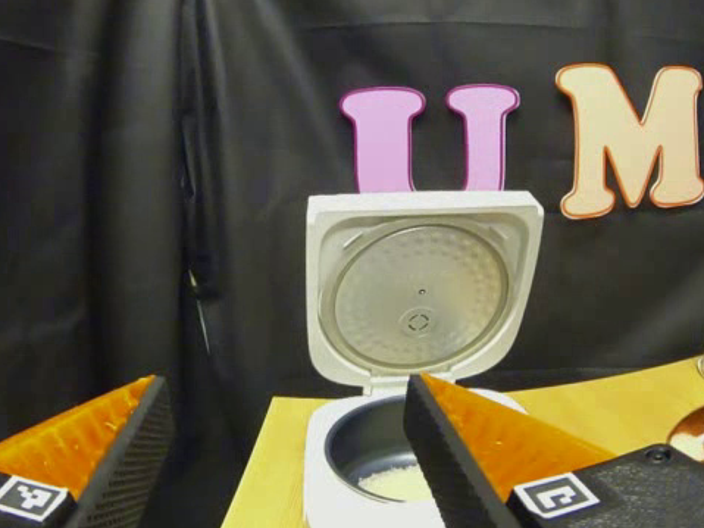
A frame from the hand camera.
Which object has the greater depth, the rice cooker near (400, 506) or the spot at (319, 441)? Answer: spot at (319, 441)
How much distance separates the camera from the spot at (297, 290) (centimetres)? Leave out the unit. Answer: 86.4
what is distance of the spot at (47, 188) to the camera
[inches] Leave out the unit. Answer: 18.7
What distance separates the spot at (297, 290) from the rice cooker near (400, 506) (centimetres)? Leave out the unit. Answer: 56.4
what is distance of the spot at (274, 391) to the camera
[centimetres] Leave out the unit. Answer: 92.0
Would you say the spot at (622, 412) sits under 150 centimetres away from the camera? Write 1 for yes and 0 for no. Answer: 1
